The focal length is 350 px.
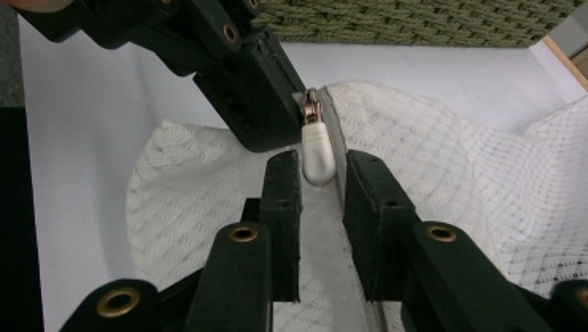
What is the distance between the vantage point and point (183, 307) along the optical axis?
2.43 inches

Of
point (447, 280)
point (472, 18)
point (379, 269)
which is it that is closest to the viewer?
point (447, 280)

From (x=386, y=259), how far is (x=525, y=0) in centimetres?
32.5

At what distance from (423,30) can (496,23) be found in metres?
0.085

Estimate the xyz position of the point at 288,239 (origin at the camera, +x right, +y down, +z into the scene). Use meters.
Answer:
(-0.001, 0.015, 0.073)

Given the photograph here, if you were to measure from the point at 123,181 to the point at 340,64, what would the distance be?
6.43 inches

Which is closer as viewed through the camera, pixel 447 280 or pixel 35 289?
pixel 447 280

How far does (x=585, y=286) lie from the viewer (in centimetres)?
5.7

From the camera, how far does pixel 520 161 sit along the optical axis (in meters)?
0.222

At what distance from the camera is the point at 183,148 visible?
0.152 meters

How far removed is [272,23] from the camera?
8.29 inches

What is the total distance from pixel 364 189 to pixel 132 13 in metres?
0.065

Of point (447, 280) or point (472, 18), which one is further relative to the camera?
point (472, 18)

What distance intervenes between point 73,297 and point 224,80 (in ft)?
0.307

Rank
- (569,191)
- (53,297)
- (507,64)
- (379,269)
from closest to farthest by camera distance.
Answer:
(379,269) < (53,297) < (569,191) < (507,64)

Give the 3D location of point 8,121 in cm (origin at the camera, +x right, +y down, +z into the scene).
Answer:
(-12.3, -1.9, 14.6)

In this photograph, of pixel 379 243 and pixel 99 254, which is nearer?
pixel 379 243

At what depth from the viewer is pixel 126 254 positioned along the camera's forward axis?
0.134 m

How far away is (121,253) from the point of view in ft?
0.440

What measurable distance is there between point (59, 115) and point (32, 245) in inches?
2.29

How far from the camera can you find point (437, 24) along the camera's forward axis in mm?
274

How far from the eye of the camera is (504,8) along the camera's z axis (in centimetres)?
29.0

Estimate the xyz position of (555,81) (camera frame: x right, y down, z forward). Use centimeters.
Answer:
(27.6, -8.9, 36.0)
